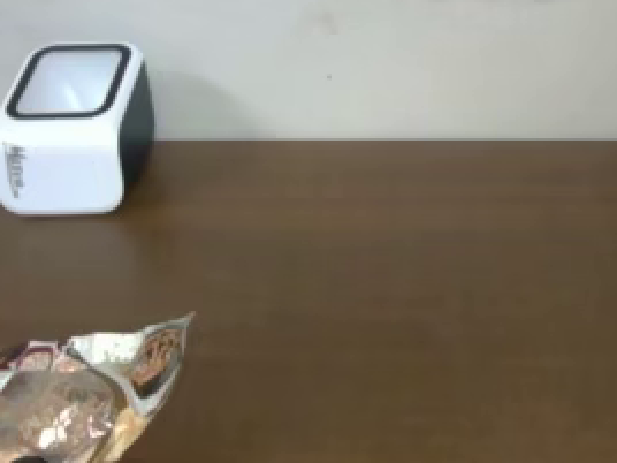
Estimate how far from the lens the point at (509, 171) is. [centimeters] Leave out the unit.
56.5

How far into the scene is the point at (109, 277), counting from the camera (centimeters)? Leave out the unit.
47.8

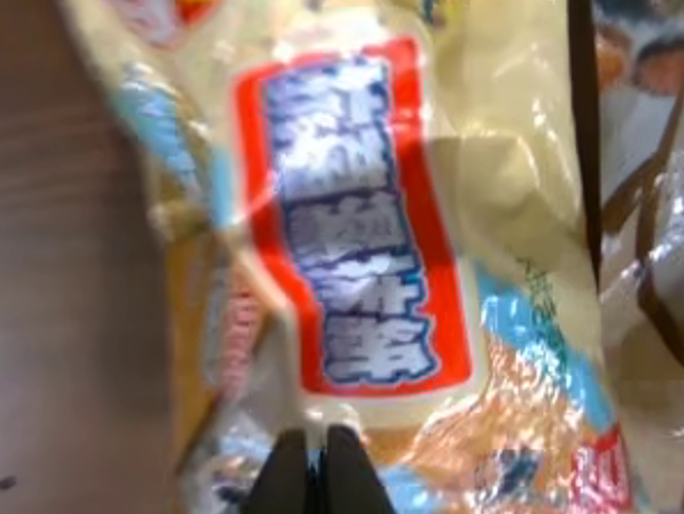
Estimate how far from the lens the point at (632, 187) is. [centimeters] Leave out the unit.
18.5

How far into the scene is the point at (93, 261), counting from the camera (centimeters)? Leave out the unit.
21.9

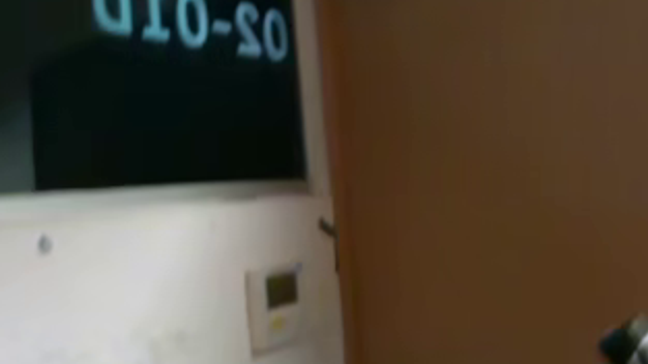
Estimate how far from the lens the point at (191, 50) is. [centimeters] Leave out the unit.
98.7

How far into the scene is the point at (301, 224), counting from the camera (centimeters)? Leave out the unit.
114.5

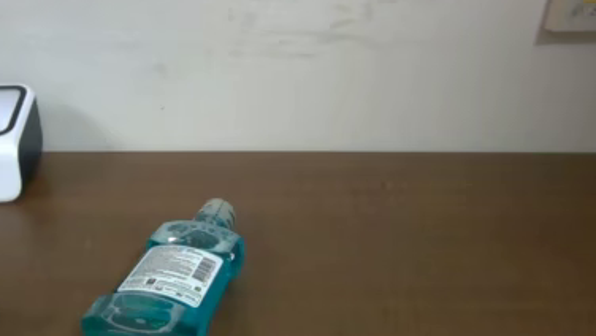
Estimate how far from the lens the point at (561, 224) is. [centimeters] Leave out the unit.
51.7

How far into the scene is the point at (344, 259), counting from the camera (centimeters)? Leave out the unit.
43.8

